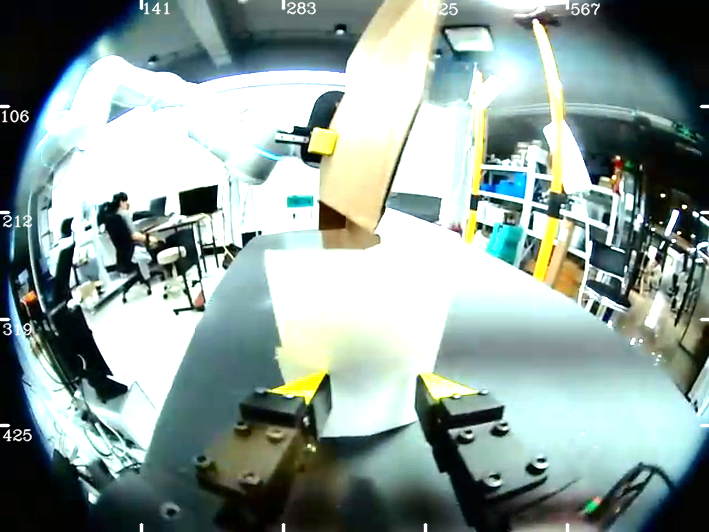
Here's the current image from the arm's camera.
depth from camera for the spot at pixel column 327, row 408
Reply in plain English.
I'd say 103 mm.
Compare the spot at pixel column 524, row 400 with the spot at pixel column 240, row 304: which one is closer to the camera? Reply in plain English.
Closer: the spot at pixel column 524, row 400
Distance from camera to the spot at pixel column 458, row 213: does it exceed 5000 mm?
No.
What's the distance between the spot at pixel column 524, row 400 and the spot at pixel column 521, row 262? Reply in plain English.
Straight line: 2961 mm.
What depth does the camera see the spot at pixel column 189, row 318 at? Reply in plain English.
1405 mm, roughly.
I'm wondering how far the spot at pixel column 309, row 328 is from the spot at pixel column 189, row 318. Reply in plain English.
About 1921 mm.
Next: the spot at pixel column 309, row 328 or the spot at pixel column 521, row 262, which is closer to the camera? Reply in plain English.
The spot at pixel column 309, row 328 is closer to the camera.
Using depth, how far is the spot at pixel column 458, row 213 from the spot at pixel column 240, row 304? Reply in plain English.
Roughly 3719 mm.
